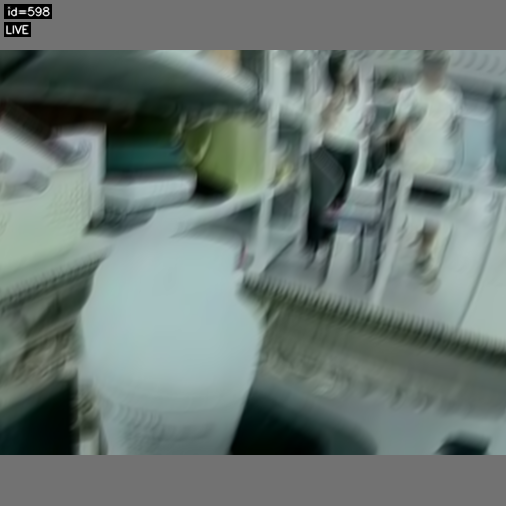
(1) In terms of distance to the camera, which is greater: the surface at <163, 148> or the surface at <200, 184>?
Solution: The surface at <200, 184>.
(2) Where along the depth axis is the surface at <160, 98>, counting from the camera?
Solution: Approx. 104.3 cm.
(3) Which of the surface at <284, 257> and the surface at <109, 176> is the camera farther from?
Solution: The surface at <284, 257>.
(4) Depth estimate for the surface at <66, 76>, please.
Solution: Approx. 54.4 cm.
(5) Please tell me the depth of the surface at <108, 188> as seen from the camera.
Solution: Approx. 58.5 cm.
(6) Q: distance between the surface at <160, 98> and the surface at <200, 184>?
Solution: Approx. 51.0 cm.
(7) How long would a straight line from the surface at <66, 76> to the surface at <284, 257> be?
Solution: Approx. 180.7 cm.
